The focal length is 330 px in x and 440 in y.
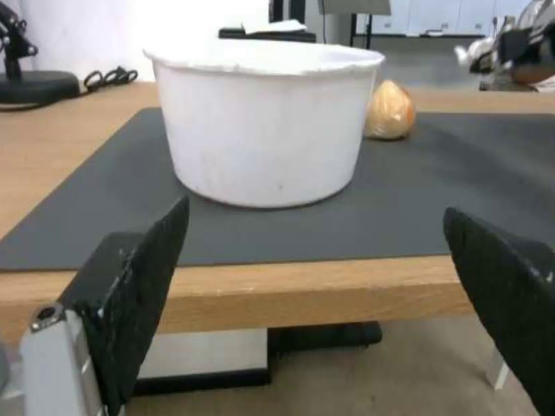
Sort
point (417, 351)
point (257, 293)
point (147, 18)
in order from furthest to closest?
1. point (417, 351)
2. point (147, 18)
3. point (257, 293)

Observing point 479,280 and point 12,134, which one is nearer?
point 479,280

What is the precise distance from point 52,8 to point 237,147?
0.722 meters

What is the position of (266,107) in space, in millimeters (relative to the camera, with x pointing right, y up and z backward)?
(-8, 56, -248)

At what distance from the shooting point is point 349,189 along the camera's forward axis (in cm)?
33.6

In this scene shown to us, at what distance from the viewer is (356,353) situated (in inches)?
48.42

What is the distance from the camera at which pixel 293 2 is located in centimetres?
91.0

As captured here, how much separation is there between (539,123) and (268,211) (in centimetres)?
57.9

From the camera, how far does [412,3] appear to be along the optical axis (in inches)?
104.93

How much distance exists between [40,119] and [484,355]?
1.470 metres

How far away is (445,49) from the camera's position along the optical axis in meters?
2.953

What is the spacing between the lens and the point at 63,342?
71 millimetres

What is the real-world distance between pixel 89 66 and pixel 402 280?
0.806 meters

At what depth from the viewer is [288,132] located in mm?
260

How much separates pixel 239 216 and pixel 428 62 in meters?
3.212

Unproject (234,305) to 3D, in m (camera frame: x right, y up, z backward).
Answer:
(-0.028, -0.050, -0.226)

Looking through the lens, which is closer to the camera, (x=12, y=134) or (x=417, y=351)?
(x=12, y=134)

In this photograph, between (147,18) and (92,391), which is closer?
(92,391)

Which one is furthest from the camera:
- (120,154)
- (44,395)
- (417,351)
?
(417,351)

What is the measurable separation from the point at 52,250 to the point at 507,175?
18.11 inches

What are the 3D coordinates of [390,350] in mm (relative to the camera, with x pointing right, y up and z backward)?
(438, -410, -1241)

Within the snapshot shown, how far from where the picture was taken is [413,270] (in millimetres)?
238

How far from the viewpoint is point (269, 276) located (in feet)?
0.757
